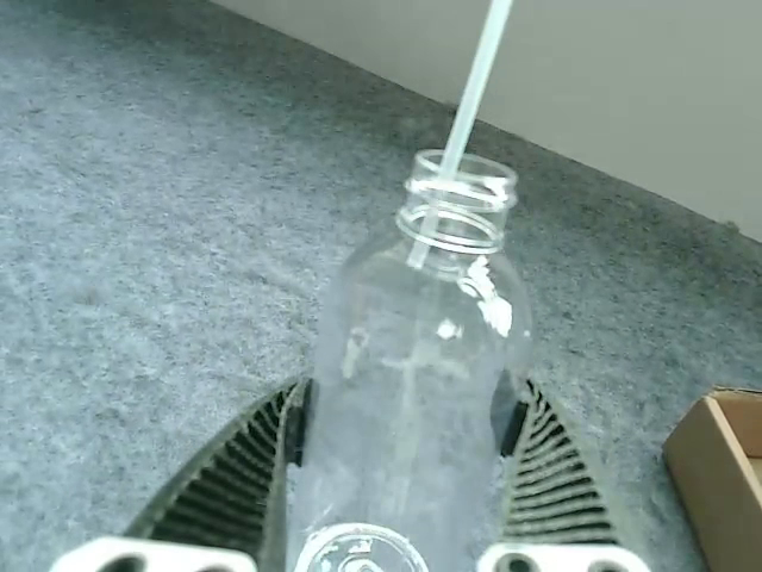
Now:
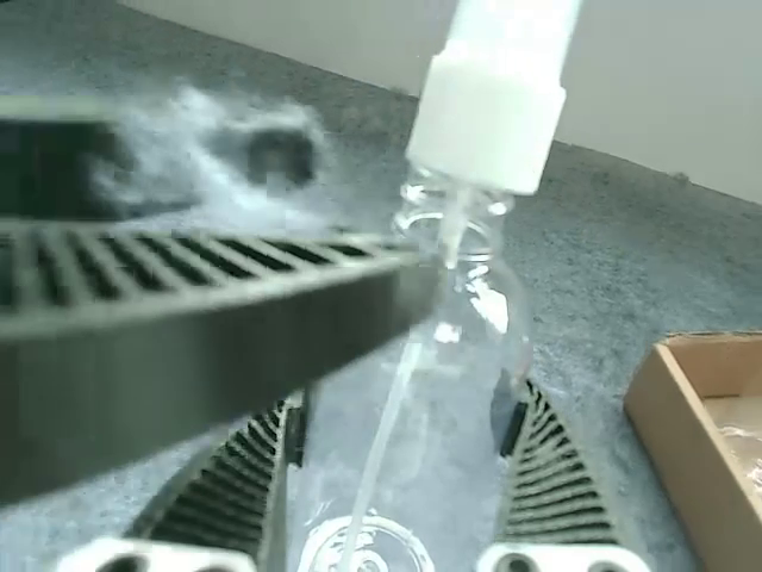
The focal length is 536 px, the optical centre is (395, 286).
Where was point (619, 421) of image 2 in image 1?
[657, 469]
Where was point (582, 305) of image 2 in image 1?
[625, 345]
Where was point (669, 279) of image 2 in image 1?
[714, 329]
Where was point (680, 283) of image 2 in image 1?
[724, 334]
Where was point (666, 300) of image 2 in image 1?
[709, 351]
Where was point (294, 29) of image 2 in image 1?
[358, 34]
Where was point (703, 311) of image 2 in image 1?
[745, 366]
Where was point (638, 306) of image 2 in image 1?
[681, 353]
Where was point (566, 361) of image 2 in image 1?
[605, 400]
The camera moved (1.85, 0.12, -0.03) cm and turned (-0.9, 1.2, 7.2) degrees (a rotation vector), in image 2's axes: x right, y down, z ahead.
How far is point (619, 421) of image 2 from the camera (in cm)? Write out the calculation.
Match in image 1: (657, 469)
Lens distortion: small
Corrected for the turn = (657, 469) rotated by (0.9, -1.2, -7.2) degrees = (662, 425)
Parallax in x = 662 - 619 = 43 px
Pixels from centre = 662 - 395 = 267 px
Depth = (focal length × move right - pixels from centre × move ahead) / parallax = (536 × 1.85 - 267 × (-0.03)) / 43 = (991.6 - (-8.01)) / 43 = 999.61 / 43 = 23.2 cm
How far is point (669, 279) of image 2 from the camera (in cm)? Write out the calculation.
Match in image 1: (714, 329)
Lens distortion: small
Corrected for the turn = (714, 329) rotated by (0.9, -1.2, -7.2) degrees = (701, 281)
Parallax in x = 701 - 669 = 32 px
Pixels from centre = 701 - 395 = 306 px
Depth = (focal length × move right - pixels from centre × move ahead) / parallax = (536 × 1.85 - 306 × (-0.03)) / 32 = (991.6 - (-9.18)) / 32 = 1000.78 / 32 = 31.3 cm
